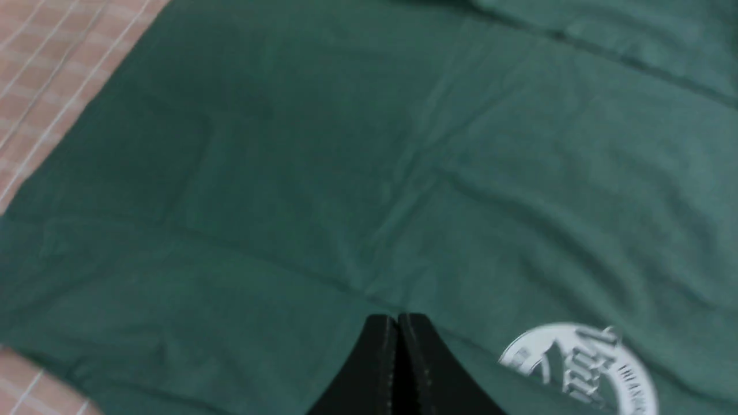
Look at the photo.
Of the surface at (139, 41) and the surface at (456, 294), the one in front from the camera's view is the surface at (456, 294).
Subtracting the depth of the logo at pixel (582, 363) from that of the surface at (355, 264) gives 5.7 centimeters.
The surface at (84, 312) is at a depth of 38.2 centimeters.
From the viewpoint of this photo, the surface at (678, 253) is 30.2 centimeters away.
The depth of the surface at (100, 63) is 50.3 centimeters.
